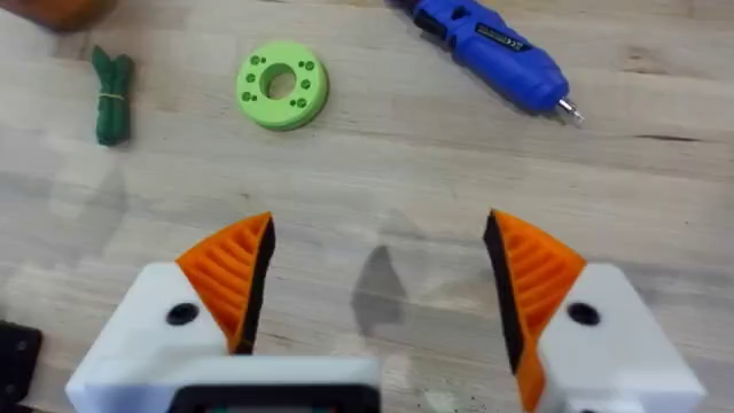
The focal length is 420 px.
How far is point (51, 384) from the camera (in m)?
0.413
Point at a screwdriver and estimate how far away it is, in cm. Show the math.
Position in the image: (487, 52)
Opposite edges: (482, 78), (517, 34)
Apparent size = sqrt((517 - 482)**2 + (78 - 34)**2) = 56 px
Physical size ~ 4.6 cm
Depth = focal length * physical size / apparent size = 420 * 4.6 / 56 = 34.5 cm
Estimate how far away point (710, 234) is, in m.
0.346
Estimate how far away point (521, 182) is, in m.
0.377
